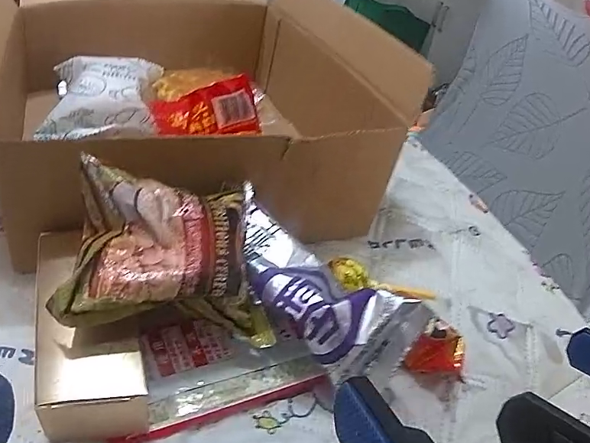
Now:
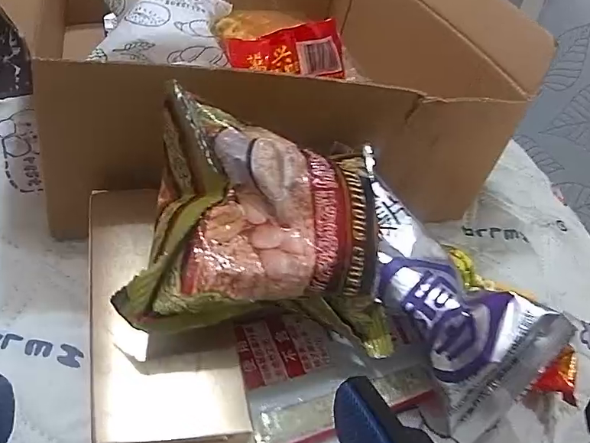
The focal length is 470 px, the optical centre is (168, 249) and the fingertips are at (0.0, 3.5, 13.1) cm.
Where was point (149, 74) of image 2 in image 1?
[69, 147]
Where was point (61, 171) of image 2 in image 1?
[16, 220]
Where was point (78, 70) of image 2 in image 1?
[20, 147]
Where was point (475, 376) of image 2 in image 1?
[346, 357]
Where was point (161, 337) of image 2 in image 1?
[82, 331]
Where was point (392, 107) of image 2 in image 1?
[265, 150]
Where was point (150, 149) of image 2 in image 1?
[79, 200]
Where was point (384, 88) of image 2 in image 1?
[263, 135]
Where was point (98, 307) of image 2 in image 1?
[42, 316]
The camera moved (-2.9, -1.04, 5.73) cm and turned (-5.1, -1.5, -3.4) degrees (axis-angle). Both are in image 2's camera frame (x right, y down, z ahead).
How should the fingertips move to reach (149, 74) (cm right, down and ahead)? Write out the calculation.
In image 1: (69, 147)
Lens distortion: small
With the camera's turn undone = (69, 147) rotated by (5.1, 1.5, 3.4) degrees = (87, 97)
Parallax in x = 87 - 149 = -62 px
Pixels from centre = 87 - 168 = -81 px
Depth = (focal length * move right - pixels from centre * move ahead) / parallax = (470 * (-2.9) - (-81) * 5.73) / (-62) = (-1363 - (-464.13)) / (-62) = -898.87 / (-62) = 14.5 cm
Right of the camera ≈ -0.6 cm
Down from the camera ≈ -5.7 cm
Offset = (right, down, depth) - fingertips = (-0.6, -5.7, 14.5) - (0.0, 3.5, 13.1) = (-0.6, -9.2, 1.4) cm
Between the fingers? no
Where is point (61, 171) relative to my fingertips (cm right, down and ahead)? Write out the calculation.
In image 1: (16, 220)
Lens distortion: too large to triangulate
Estimated depth ≈ 17.5 cm
Right of the camera ≈ -4.1 cm
Down from the camera ≈ -3.0 cm
Offset = (right, down, depth) - fingertips = (-4.1, -3.0, 17.5) - (0.0, 3.5, 13.1) = (-4.1, -6.5, 4.4) cm
Between the fingers? no
